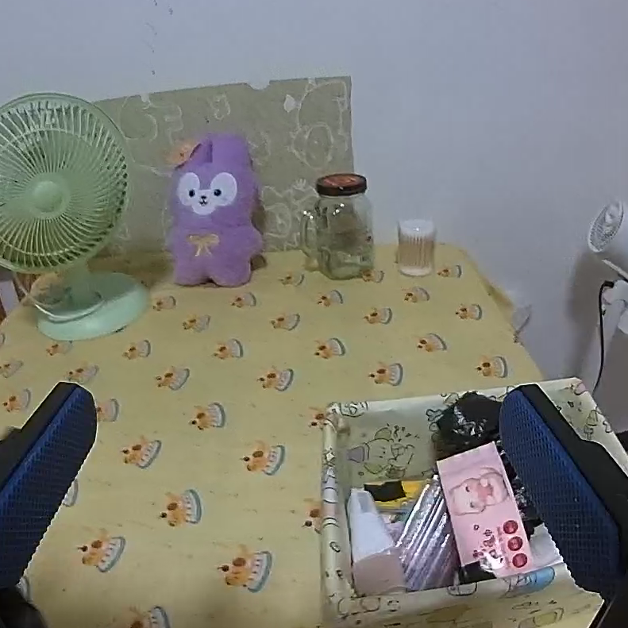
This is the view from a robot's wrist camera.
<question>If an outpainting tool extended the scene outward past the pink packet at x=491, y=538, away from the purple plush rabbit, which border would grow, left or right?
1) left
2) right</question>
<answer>2) right</answer>
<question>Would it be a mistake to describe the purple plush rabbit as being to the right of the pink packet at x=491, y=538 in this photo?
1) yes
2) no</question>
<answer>1) yes</answer>
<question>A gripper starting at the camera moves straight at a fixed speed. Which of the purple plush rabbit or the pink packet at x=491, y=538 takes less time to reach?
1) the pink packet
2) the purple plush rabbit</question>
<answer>1) the pink packet</answer>
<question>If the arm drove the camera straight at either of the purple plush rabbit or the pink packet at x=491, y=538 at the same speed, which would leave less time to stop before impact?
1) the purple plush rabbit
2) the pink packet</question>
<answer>2) the pink packet</answer>
